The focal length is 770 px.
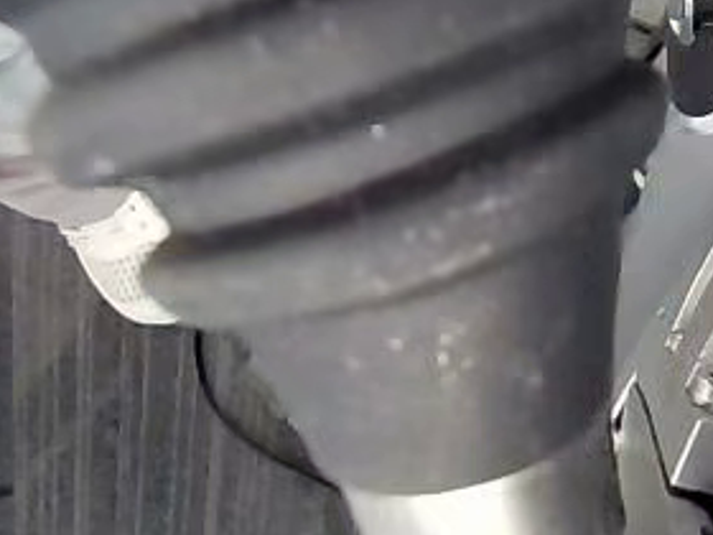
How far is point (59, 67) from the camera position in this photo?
5.2cm

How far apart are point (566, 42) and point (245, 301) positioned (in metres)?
0.028

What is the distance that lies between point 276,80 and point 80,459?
83.0 cm

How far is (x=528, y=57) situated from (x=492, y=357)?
0.021 meters

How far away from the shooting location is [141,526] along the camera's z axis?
0.807 m

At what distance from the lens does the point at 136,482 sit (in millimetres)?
796

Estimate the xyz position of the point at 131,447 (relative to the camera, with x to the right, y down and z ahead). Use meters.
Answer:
(-0.213, 0.175, 0.787)

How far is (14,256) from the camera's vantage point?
77.3cm

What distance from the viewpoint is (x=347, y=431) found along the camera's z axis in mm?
59

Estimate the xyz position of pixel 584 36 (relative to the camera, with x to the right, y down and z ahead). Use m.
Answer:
(0.015, -0.016, 0.051)

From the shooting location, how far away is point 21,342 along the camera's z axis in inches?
31.32

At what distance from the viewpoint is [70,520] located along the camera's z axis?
0.832m

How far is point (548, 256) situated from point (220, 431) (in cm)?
72.7

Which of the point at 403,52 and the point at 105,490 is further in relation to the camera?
the point at 105,490

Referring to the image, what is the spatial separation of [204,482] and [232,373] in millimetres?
123

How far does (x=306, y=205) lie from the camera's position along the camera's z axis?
51 millimetres

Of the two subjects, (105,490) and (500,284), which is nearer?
(500,284)

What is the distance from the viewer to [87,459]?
806 mm

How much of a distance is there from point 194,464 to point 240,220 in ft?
2.480

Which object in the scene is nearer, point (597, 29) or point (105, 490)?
point (597, 29)

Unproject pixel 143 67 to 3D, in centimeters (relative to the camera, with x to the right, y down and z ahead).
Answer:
(-1.2, -1.2, 4.9)
